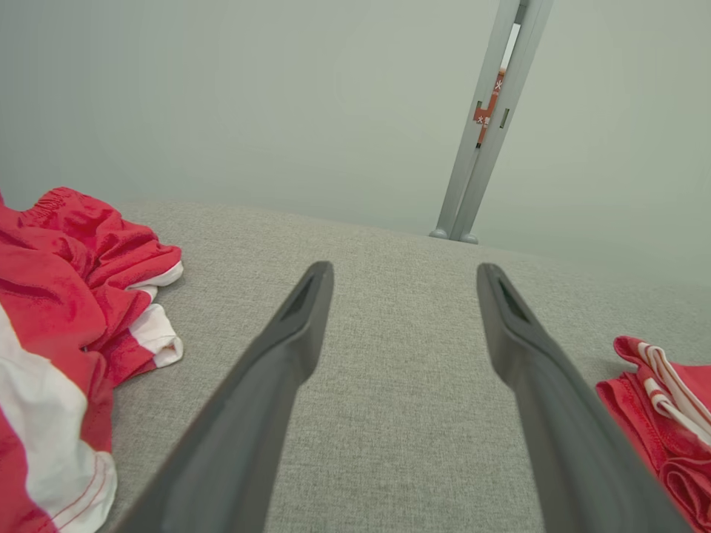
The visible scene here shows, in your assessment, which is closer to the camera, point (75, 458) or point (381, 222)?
point (75, 458)

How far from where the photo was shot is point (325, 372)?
0.798 feet

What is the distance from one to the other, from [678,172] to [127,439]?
0.939 meters

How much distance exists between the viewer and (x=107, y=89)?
64.8cm

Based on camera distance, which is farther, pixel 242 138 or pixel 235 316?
pixel 242 138

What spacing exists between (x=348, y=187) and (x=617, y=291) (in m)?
0.491

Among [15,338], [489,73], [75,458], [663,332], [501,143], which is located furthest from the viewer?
[501,143]

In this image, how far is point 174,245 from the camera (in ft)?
1.140

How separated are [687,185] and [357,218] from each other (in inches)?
27.22

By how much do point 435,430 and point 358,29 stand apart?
0.605m

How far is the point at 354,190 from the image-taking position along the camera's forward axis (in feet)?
2.359

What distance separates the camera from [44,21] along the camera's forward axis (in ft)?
1.952

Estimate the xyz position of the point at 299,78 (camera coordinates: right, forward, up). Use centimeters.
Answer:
(-9.5, 62.0, 32.2)

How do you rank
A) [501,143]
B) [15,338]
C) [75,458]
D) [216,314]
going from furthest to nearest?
[501,143]
[216,314]
[15,338]
[75,458]

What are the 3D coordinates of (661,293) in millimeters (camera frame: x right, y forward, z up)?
(383, 411, -35)

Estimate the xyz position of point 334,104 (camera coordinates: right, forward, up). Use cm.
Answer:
(-3.6, 63.7, 28.8)

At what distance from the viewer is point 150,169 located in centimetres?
72.1

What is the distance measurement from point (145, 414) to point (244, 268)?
144mm

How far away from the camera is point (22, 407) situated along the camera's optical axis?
169 millimetres

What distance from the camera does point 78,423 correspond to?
167mm

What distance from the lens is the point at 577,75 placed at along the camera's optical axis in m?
0.582

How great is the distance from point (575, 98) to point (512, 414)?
0.620 meters

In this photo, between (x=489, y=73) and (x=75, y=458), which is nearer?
(x=75, y=458)
